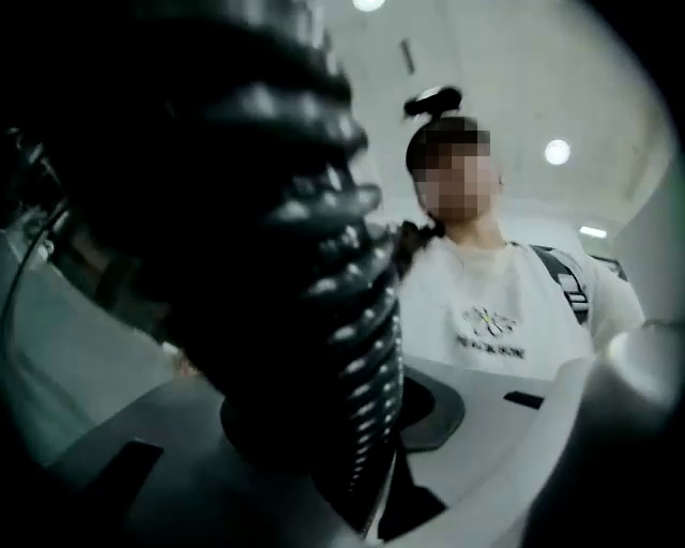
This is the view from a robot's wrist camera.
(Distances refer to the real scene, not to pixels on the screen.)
Going straight from point (379, 182) to point (384, 216) covers ninety-five centimetres.
Point (384, 216) sits four hundred thirty-five centimetres from the camera.
Point (379, 182) has a depth from the camera of three hundred eighty-three centimetres.
